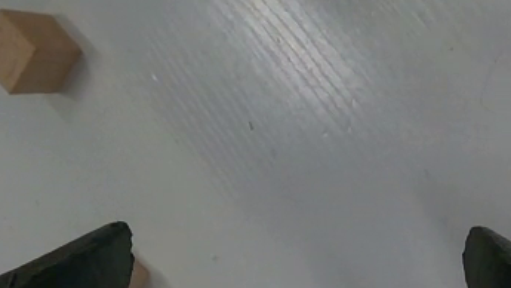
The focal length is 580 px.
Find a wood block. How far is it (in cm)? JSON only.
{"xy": [27, 51], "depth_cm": 27.2}
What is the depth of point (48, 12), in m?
0.302
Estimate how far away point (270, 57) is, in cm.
25.9
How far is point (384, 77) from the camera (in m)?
0.242
